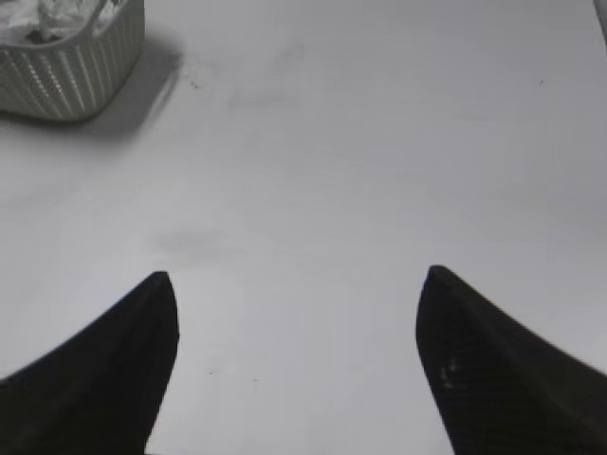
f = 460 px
**Along the direction of approach, how far does the basket seen at <65, 65> lie ahead of the tips?**
25.5 centimeters or so.

**how much left or right till im lined up with the basket seen at <65, 65>**
16.4 centimeters left.

**wrist cam: the basket seen at <65, 65> above or below the jaws' center line, how far**
2.8 centimeters up.

